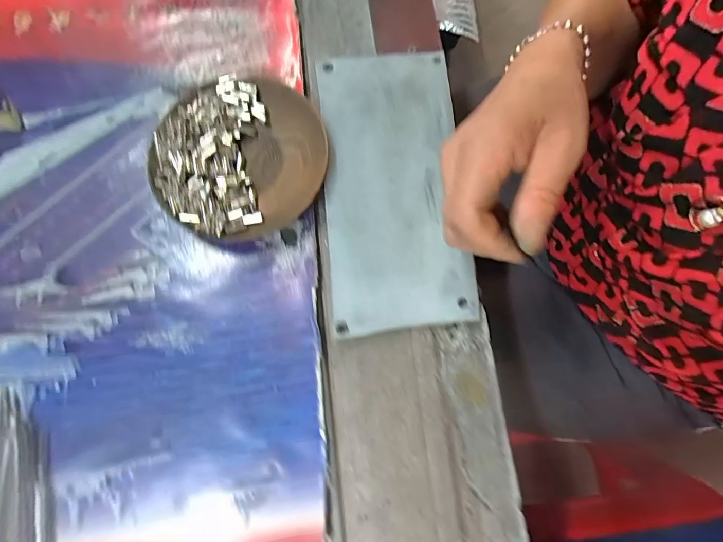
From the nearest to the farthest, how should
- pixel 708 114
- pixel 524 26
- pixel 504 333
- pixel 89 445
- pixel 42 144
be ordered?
pixel 708 114 < pixel 89 445 < pixel 42 144 < pixel 504 333 < pixel 524 26

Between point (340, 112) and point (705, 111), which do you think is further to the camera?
point (340, 112)

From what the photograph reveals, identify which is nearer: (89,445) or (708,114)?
(708,114)

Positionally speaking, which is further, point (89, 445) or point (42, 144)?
point (42, 144)

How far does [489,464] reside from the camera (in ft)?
0.788

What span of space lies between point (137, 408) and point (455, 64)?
104.9cm

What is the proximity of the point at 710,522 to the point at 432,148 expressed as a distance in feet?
1.446

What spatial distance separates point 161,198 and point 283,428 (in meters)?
0.167

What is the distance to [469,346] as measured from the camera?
10.01 inches

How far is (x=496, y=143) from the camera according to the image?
19.5 cm

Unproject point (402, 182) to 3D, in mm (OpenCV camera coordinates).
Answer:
(28, -60, 270)

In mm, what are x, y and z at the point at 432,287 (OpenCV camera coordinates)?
(46, 10, 256)

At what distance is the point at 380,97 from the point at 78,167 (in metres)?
0.218

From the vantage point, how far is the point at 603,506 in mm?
431

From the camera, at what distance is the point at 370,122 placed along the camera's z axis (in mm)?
281

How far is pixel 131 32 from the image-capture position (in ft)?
0.996

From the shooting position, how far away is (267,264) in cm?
26.5

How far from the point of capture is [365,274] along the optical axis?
0.256 metres

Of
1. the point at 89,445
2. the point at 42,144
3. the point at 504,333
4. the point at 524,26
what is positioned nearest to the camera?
the point at 89,445

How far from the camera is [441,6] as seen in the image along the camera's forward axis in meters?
0.973

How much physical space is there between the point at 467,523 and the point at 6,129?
40.2cm

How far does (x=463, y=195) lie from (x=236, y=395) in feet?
0.581

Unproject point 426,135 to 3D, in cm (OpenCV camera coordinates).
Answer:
(4.5, -9.4, 27.7)
